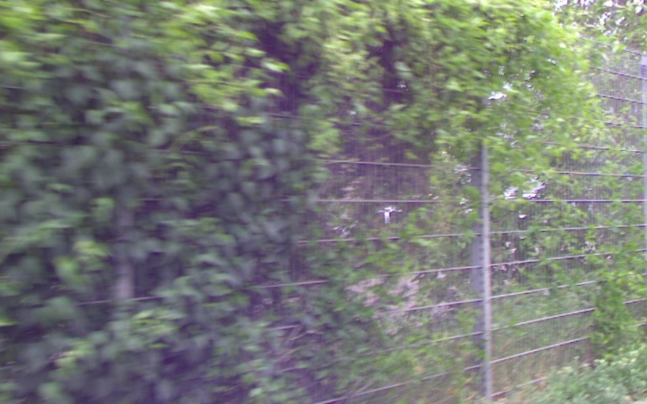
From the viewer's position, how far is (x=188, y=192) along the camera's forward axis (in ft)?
10.1

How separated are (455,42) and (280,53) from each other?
112cm

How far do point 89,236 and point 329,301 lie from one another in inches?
481

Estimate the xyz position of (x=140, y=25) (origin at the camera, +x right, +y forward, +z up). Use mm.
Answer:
(-706, 2708, 652)

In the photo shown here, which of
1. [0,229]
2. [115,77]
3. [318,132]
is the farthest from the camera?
[318,132]

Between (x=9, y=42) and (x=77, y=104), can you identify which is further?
(x=9, y=42)

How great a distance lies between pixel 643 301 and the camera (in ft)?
20.9

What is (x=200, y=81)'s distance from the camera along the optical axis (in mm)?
2817

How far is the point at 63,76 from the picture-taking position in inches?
103

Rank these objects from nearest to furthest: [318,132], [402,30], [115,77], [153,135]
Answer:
1. [115,77]
2. [153,135]
3. [318,132]
4. [402,30]

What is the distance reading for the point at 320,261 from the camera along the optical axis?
3.71 m

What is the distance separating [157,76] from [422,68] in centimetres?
176

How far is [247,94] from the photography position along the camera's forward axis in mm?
3076

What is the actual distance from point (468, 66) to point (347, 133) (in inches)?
44.6

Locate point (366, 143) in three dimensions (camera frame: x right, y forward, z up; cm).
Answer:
(23, 391, 31)

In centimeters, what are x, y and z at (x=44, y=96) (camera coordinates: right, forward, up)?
(-106, 265, 39)

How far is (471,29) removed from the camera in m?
4.36

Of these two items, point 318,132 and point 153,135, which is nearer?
point 153,135

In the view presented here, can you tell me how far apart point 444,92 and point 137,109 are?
1.91 meters

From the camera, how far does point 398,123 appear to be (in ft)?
13.0

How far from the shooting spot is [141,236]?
299cm

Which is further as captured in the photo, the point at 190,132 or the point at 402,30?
the point at 402,30

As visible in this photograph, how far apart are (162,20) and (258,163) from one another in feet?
2.42
